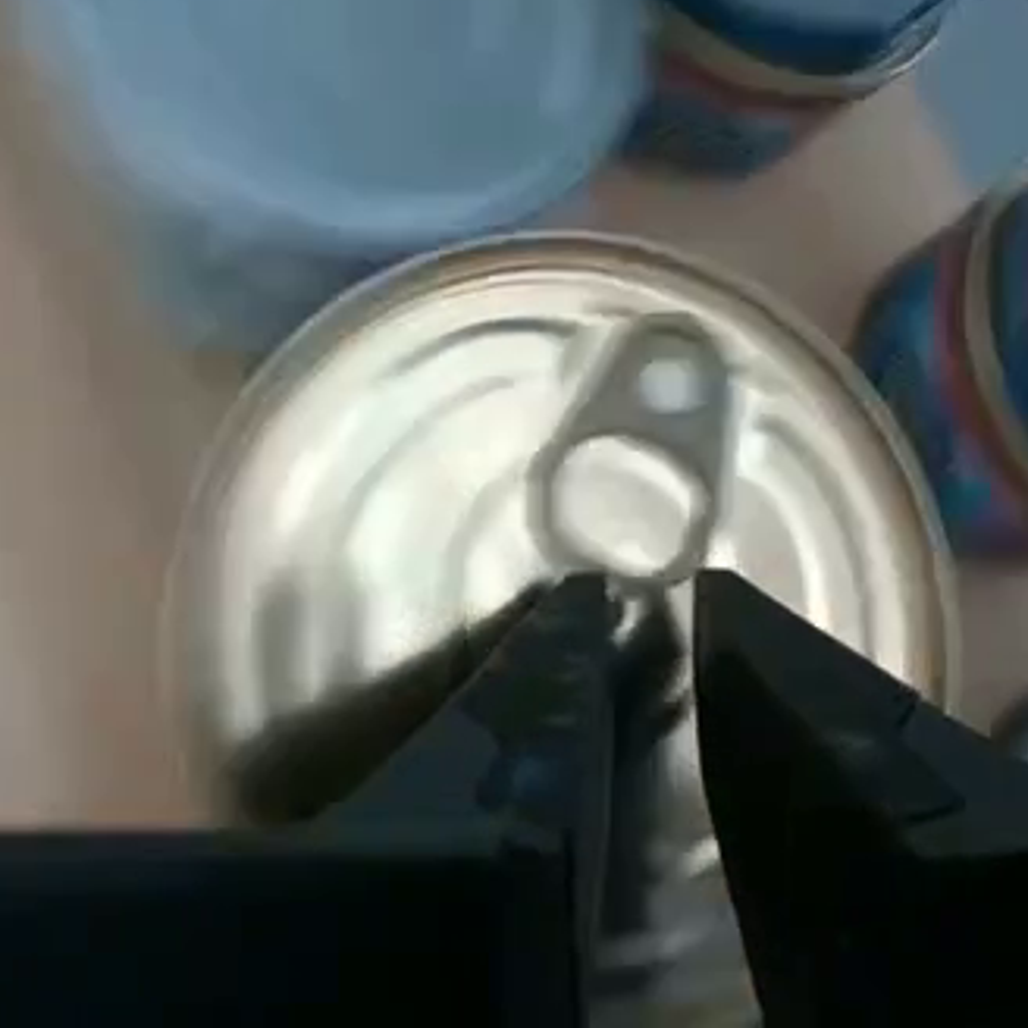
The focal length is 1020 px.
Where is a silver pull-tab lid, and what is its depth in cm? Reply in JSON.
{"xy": [647, 412], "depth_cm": 11.9}
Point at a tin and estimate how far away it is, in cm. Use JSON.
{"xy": [409, 490], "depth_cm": 11.3}
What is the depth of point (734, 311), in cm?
12.5
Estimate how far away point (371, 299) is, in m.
0.115
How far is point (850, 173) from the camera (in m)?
0.239
